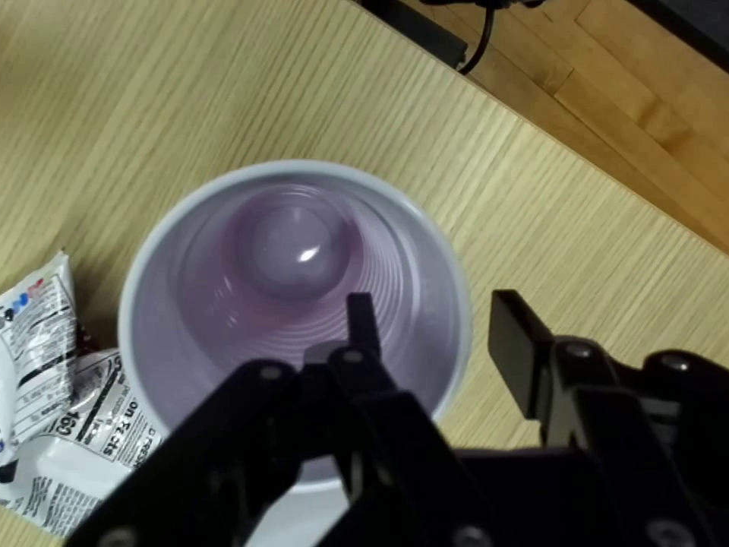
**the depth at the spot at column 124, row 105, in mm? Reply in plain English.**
The camera is separated from the spot at column 124, row 105 by 233 millimetres.

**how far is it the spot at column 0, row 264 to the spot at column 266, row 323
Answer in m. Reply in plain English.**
Going straight from the spot at column 0, row 264 to the spot at column 266, row 323 covers 0.123 metres.

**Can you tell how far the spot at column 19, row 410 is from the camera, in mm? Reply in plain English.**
From where the picture was taken, the spot at column 19, row 410 is about 217 millimetres away.

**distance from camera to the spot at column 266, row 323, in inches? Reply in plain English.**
The spot at column 266, row 323 sits 9.4 inches from the camera.

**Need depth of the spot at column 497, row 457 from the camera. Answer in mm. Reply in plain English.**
From the lens, the spot at column 497, row 457 is about 98 millimetres away.

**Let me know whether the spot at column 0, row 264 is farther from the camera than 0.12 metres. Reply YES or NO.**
YES

